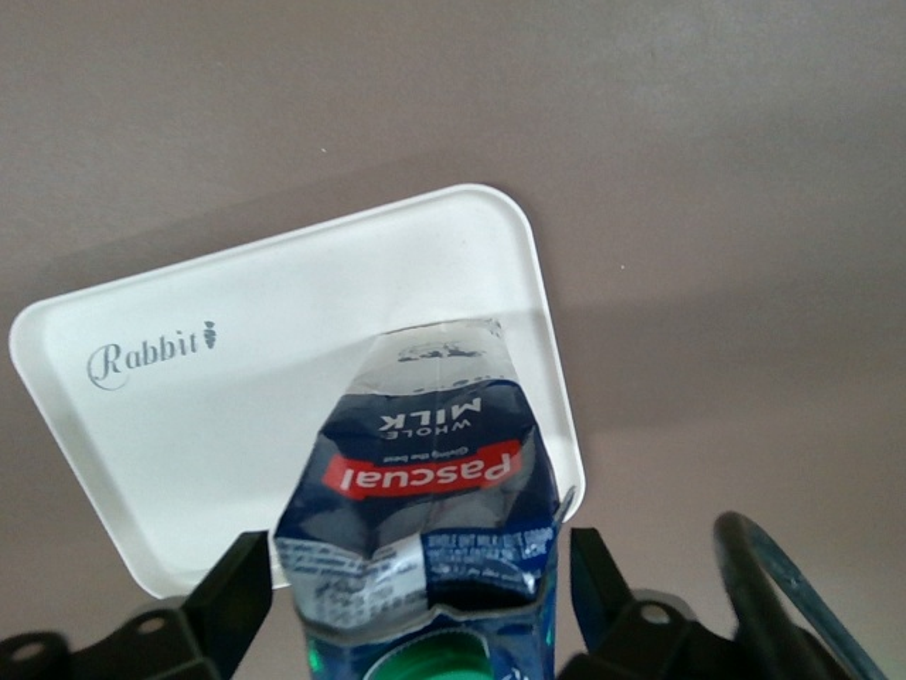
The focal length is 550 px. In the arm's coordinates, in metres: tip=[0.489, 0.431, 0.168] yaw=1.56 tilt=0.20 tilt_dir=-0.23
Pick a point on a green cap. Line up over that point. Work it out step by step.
Green cap: pixel (450, 655)
Spot straight below the gripper: (420, 541)
Offset right in the picture ≈ 0.011 m
Offset up in the picture ≈ 0.003 m
Picture right, in the arm's axes = (cos(yaw), sin(yaw)) = (cos(1.56), sin(1.56)) = (0.011, 1.000)
Picture up, in the arm's axes = (-sin(yaw), cos(yaw)) = (-1.000, 0.011)
Move = offset right * picture right + offset up * picture up = 0.011 * (0.011, 1.000) + 0.003 * (-1.000, 0.011) = (-0.003, 0.011) m
New position = tip + move = (0.489, 0.431) + (-0.003, 0.011) = (0.486, 0.442) m
Length of the move = sqrt((-0.003)^2 + 0.011^2) = 0.011 m
Lined up to begin with (within 0.02 m)? 0.011 < 0.02, so yes
